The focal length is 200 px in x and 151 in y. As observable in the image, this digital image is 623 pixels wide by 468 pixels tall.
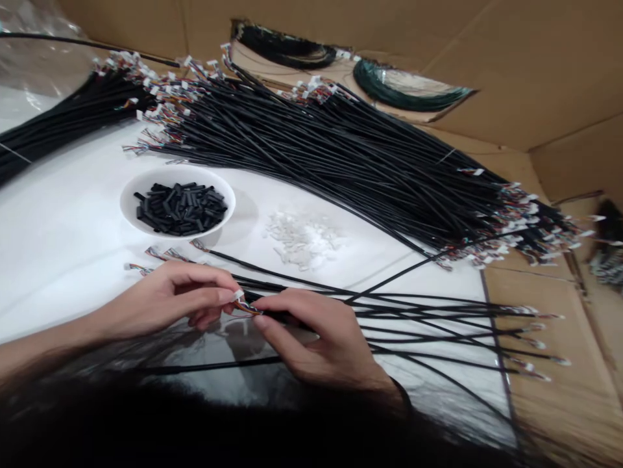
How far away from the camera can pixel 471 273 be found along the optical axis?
0.391 metres

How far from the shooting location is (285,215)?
280 mm

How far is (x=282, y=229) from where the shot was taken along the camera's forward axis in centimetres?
27.3

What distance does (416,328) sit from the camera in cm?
30.1

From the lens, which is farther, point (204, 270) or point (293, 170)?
point (293, 170)

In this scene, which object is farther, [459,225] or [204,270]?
[459,225]

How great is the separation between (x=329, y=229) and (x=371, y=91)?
0.409 m

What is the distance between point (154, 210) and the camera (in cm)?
19.3

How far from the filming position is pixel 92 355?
14.1cm

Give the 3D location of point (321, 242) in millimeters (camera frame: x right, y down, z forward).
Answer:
(11, 15, 296)

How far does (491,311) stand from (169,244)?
0.451m

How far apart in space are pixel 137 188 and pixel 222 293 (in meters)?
0.178

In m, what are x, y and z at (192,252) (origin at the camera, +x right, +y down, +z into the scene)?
(-0.140, 0.029, 0.217)

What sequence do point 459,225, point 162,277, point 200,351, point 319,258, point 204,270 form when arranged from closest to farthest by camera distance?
point 162,277, point 204,270, point 200,351, point 319,258, point 459,225

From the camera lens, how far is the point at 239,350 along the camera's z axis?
8.08 inches

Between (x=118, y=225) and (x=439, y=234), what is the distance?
44.4 centimetres

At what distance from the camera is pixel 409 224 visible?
36.2 cm

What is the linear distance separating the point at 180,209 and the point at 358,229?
249mm

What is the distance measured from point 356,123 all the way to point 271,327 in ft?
1.349

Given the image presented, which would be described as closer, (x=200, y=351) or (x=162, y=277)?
(x=162, y=277)

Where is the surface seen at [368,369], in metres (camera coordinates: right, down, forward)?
(0.039, 0.132, 0.169)

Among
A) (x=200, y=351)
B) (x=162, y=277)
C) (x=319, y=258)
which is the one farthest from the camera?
(x=319, y=258)

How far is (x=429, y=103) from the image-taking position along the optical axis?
497 mm
